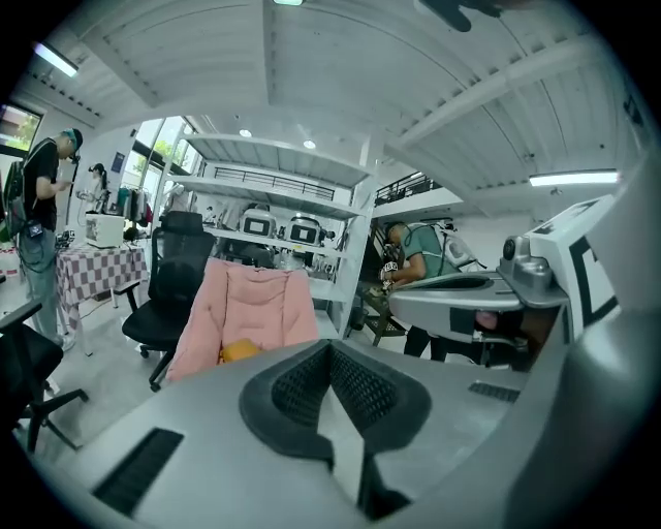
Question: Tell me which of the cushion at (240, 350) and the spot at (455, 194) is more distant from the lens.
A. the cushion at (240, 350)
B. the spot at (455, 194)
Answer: B.

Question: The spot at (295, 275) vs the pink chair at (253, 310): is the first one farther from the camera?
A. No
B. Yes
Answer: B.

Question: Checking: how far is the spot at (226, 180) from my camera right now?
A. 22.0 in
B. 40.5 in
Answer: B.

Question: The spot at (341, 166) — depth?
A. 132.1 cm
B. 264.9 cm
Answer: A.

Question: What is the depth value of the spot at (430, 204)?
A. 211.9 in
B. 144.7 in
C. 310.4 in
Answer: B.

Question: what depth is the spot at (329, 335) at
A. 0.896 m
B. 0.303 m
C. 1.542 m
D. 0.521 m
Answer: C.

